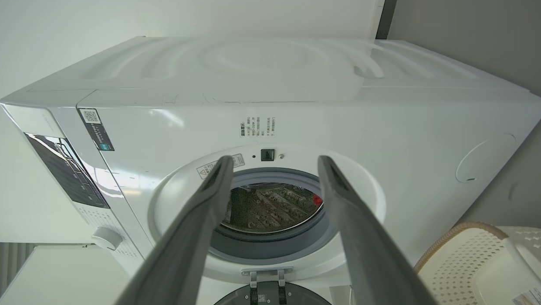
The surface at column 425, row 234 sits 20 in from the camera.
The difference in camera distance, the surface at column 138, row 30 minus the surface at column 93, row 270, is -18 in.
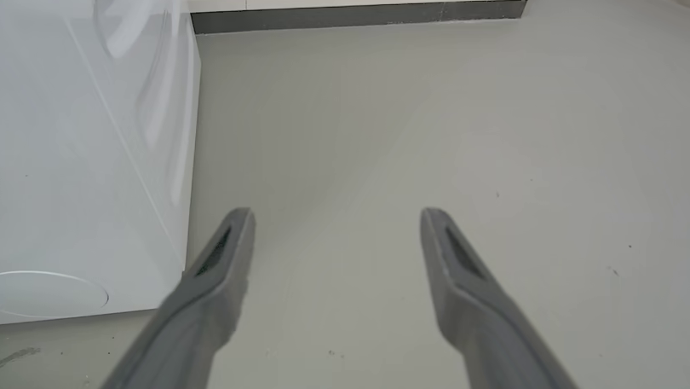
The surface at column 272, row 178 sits 24 in from the camera.
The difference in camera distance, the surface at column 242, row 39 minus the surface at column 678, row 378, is 15 in.
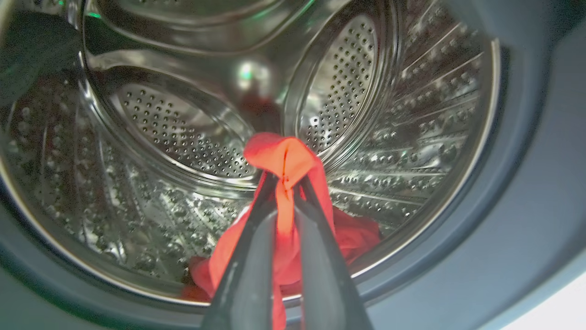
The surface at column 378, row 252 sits 10 in from the camera.
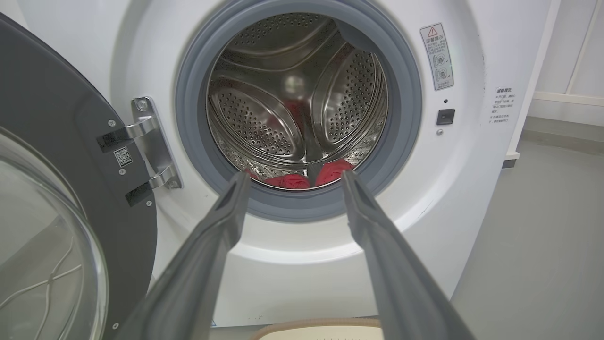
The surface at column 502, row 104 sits 12 in from the camera.
